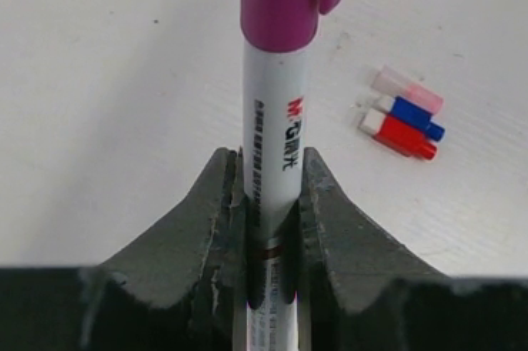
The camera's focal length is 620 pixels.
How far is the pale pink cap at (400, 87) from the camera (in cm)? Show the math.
Physical size ≈ 3.8 cm
Edges: (377, 76), (440, 107)
Size in pixels = √((440 − 377)² + (107 − 76)²) = 70 px
Depth = focal length × physical size / size in pixels = 620 × 3.8 / 70 = 33.7 cm
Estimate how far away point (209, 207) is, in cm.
10.5
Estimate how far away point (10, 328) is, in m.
0.032
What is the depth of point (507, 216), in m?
0.334
